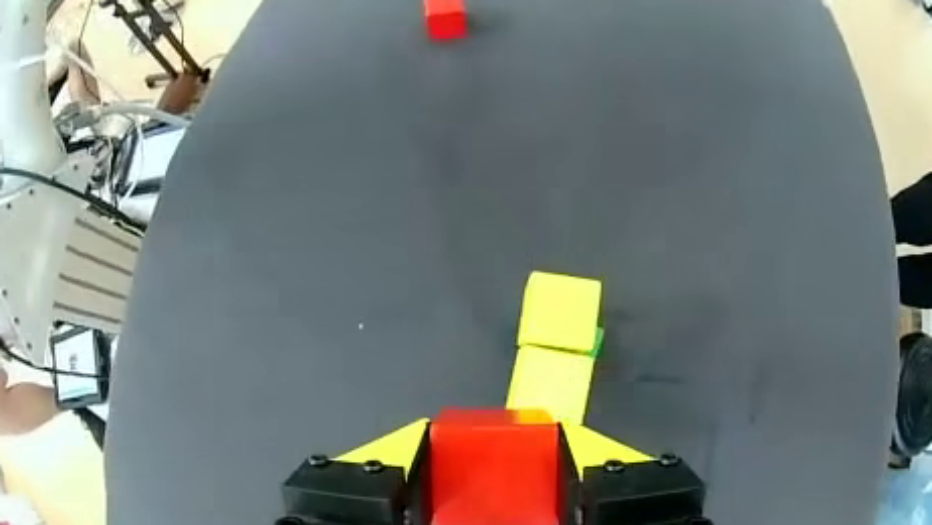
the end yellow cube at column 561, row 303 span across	31 mm.
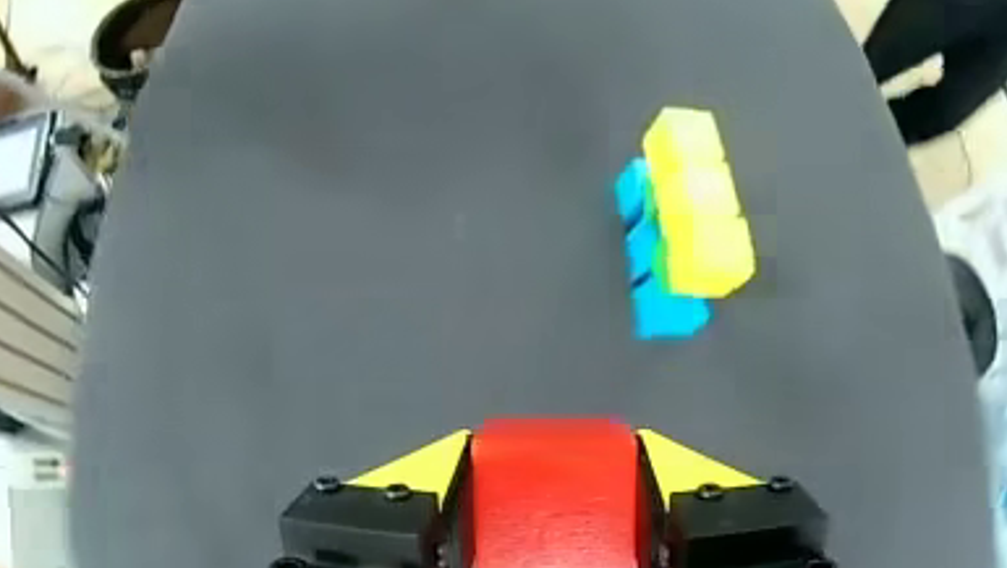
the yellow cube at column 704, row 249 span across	44 mm.
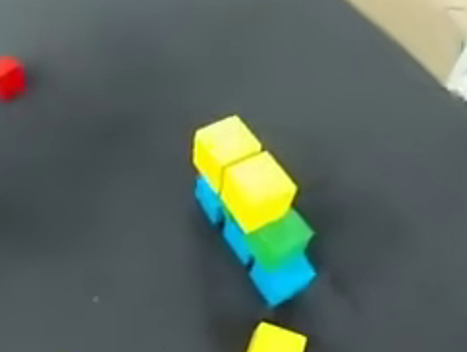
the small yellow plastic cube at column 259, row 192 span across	40 mm.
